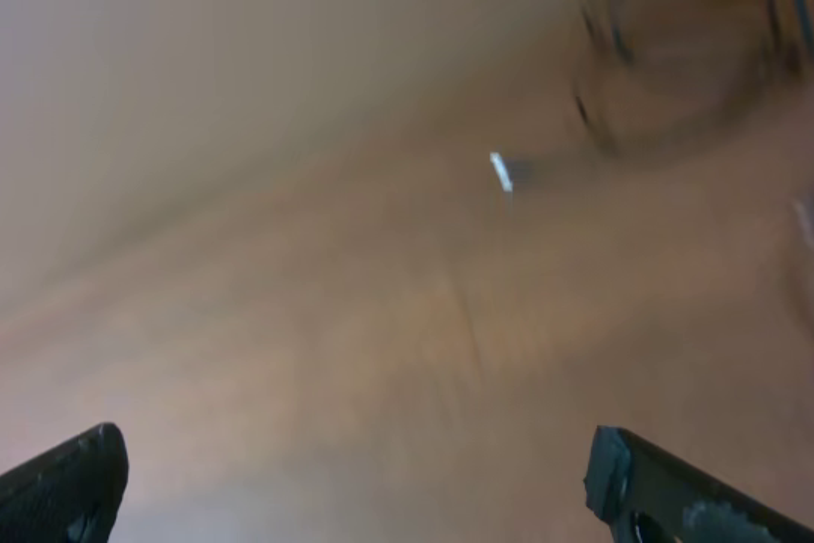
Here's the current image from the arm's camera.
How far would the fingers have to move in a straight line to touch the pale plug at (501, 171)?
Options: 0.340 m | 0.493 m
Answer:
0.340 m
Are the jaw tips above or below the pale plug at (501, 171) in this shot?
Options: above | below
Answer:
below
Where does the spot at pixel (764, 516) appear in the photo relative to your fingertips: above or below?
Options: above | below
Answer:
below
